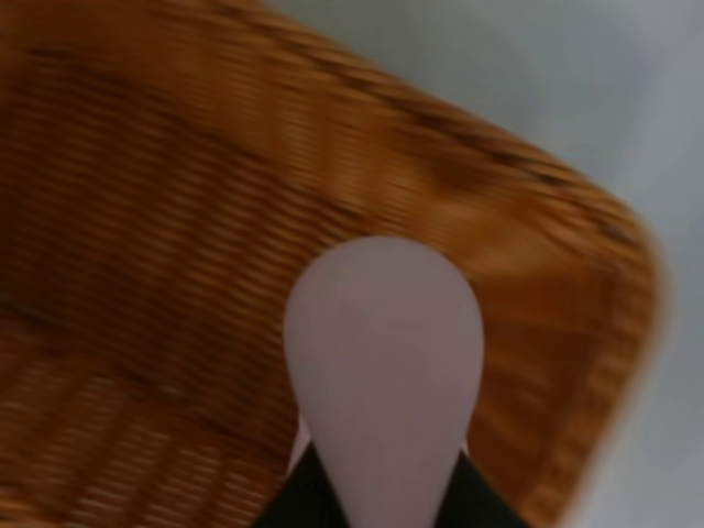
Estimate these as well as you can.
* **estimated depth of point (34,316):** 31.2 centimeters
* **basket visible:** Yes
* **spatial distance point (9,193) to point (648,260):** 27.3 centimeters
